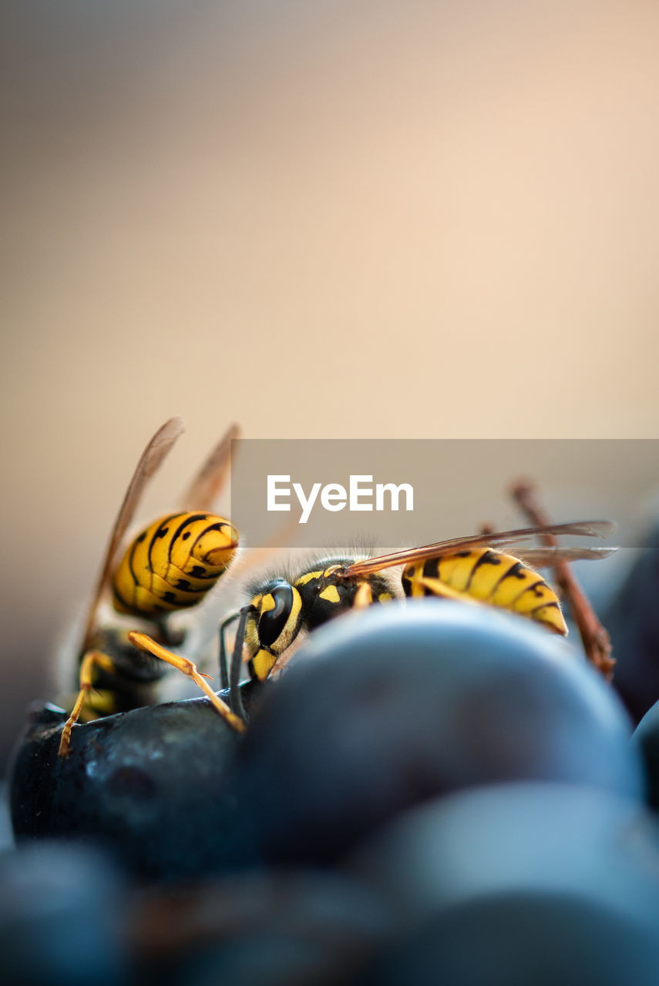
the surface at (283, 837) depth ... 50 mm
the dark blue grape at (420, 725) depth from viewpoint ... 49 mm
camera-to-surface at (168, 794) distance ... 54 mm
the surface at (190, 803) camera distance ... 54 mm
